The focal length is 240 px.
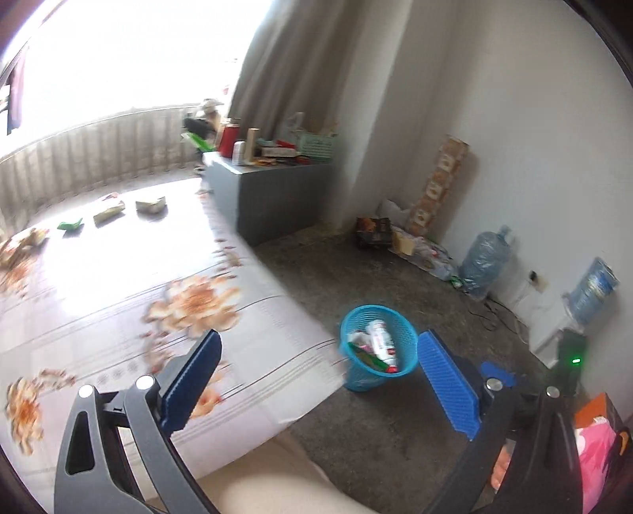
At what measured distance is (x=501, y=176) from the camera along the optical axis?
1.13 m

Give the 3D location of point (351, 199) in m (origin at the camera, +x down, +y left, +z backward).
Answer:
(-0.381, -0.200, -1.350)

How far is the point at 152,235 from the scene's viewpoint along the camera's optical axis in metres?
0.38

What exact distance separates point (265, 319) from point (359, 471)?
23.59 inches

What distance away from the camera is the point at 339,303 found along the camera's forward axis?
1016mm

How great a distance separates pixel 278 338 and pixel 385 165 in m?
1.37

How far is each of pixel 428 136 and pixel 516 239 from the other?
0.92m

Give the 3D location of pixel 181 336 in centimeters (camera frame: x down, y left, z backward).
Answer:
(8.6, 16.5, -25.7)

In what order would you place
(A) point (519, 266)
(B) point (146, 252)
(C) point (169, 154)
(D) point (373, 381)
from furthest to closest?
1. (C) point (169, 154)
2. (A) point (519, 266)
3. (D) point (373, 381)
4. (B) point (146, 252)

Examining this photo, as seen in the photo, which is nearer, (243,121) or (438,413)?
(438,413)

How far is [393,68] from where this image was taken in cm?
87.1

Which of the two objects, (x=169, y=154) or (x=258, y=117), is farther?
(x=169, y=154)

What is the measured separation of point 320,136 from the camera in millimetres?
1116

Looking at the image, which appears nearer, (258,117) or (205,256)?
(205,256)

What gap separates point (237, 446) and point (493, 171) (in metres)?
1.74

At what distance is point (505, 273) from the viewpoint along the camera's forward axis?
1.29 metres

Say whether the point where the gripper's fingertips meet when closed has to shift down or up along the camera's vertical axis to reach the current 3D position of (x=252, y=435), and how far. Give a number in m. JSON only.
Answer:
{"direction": "down", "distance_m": 0.134}

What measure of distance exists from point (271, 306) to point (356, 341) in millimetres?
457

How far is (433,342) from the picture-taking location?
0.09 metres

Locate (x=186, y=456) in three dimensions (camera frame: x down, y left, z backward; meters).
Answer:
(0.184, 0.125, -0.156)

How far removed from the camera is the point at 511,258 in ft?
4.04

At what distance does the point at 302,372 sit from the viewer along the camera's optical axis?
0.26m

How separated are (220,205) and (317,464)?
1.09 m

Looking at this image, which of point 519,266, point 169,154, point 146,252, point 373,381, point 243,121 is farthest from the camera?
point 169,154

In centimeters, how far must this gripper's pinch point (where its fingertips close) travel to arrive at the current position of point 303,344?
17.6

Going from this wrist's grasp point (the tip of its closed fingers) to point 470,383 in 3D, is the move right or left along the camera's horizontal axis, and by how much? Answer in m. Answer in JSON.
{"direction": "right", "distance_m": 0.055}

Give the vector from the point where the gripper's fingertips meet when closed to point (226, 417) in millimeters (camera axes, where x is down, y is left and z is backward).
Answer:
(119, 91, -70)
